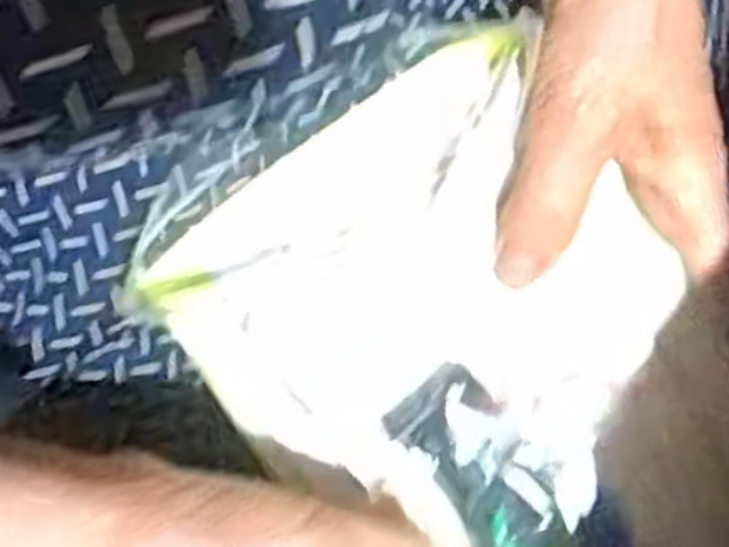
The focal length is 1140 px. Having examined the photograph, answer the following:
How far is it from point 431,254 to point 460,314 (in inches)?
0.82

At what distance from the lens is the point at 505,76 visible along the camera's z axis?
341 mm

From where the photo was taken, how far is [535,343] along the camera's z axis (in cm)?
35.0

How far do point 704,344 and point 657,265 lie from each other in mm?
29

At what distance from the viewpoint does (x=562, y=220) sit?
32.8 centimetres

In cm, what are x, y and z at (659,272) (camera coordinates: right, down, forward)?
(9.1, 0.0, 34.2)

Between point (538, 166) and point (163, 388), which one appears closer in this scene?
point (538, 166)

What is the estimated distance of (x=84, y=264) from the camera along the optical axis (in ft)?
1.105

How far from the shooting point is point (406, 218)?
1.161 ft

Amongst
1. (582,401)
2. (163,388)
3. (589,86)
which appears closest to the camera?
(589,86)

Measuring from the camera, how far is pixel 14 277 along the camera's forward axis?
1.161 feet

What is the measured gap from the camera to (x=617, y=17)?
1.034ft

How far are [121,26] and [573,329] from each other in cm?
21.6

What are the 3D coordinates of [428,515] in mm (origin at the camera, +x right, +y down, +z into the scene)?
(20, 74, 352)

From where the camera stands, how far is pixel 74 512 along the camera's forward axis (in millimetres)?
289

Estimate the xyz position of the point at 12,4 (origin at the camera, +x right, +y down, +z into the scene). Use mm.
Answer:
(-47, -36, 156)

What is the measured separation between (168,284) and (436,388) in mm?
85

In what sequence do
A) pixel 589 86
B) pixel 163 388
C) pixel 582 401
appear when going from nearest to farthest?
pixel 589 86
pixel 582 401
pixel 163 388

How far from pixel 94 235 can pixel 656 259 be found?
166 mm

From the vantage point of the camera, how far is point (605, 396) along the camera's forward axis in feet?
1.127

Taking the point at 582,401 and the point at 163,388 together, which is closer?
the point at 582,401

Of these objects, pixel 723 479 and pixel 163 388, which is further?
pixel 163 388

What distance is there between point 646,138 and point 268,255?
0.392 ft
